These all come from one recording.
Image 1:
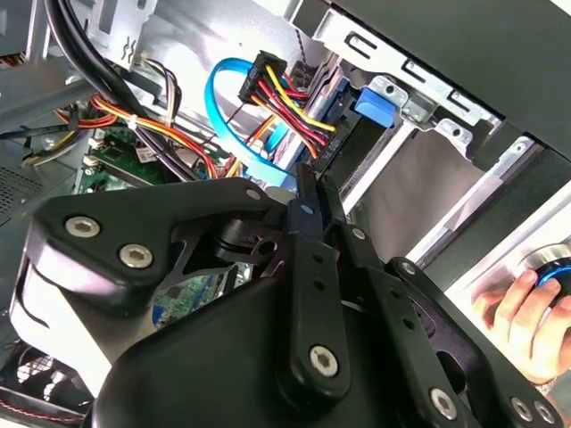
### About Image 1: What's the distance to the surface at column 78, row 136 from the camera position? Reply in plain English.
The surface at column 78, row 136 sits 0.316 m from the camera.

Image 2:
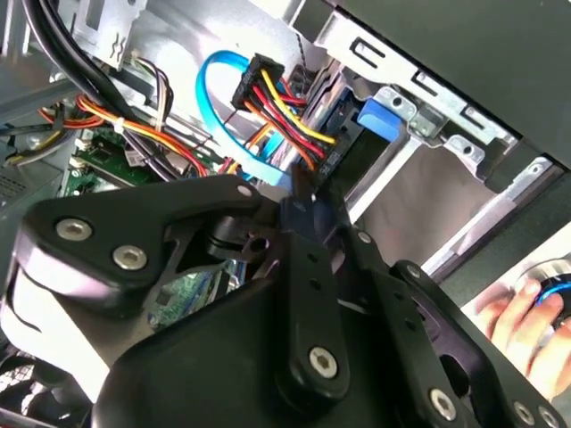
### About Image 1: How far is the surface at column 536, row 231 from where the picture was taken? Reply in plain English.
The distance from the camera to the surface at column 536, row 231 is 0.359 m.

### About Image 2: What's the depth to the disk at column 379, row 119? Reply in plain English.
The disk at column 379, row 119 has a depth from the camera of 0.135 m.

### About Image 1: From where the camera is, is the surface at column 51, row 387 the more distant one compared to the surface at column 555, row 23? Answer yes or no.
yes

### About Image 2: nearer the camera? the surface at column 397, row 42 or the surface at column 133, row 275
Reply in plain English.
Between the surface at column 397, row 42 and the surface at column 133, row 275, the one more in the foreground is the surface at column 133, row 275.

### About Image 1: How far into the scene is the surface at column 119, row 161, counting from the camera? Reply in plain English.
The surface at column 119, row 161 sits 0.302 m from the camera.

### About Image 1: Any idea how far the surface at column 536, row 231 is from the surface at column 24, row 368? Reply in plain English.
Measured point to point, the surface at column 536, row 231 and the surface at column 24, row 368 are 0.515 m apart.

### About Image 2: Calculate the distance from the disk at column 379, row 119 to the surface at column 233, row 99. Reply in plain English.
Straight-line distance, the disk at column 379, row 119 to the surface at column 233, row 99: 0.061 m.

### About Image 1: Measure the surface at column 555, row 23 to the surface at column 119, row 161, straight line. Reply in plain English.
The Euclidean distance from the surface at column 555, row 23 to the surface at column 119, row 161 measures 0.298 m.

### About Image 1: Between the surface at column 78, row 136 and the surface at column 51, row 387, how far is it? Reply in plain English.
Measured point to point, the surface at column 51, row 387 and the surface at column 78, row 136 are 0.231 m apart.

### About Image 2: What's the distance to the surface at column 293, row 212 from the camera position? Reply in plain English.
The surface at column 293, row 212 sits 0.123 m from the camera.

